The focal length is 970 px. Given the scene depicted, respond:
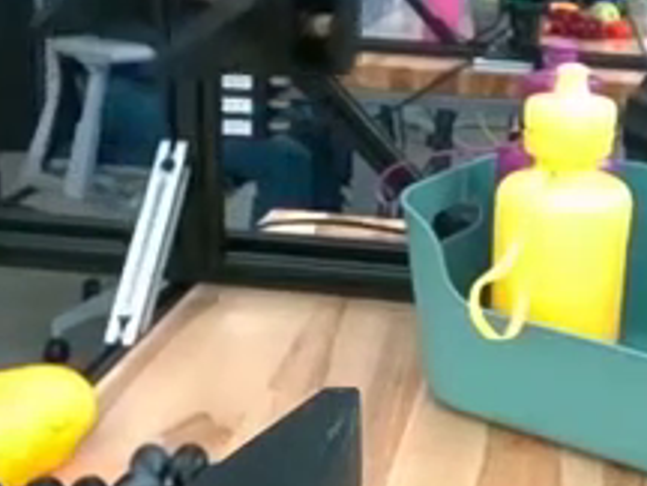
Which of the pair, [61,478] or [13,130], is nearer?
[61,478]

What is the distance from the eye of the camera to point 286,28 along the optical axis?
19.71 inches

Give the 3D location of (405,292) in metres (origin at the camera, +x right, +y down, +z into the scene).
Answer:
(0.062, 0.036, 0.713)

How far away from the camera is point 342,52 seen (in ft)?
1.650

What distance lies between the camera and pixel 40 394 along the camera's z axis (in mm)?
496

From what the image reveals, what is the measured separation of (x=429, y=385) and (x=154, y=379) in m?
0.165

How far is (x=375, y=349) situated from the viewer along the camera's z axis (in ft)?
2.084

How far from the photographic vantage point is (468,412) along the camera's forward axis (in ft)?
1.814

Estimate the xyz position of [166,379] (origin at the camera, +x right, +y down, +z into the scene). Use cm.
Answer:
(-9.1, 8.1, 59.8)

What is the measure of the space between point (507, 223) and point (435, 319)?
0.254 feet

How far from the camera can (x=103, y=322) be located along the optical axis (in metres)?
0.757

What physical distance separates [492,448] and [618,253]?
0.409ft

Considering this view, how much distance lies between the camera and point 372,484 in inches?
19.16

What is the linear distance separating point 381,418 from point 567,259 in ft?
0.465

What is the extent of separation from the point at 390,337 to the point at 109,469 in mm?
217

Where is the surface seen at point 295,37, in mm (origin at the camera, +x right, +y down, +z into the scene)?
(-12, -104, 507)

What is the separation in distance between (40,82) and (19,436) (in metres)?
3.641

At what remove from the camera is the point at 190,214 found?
2.370 feet

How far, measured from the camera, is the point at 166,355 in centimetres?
62.9
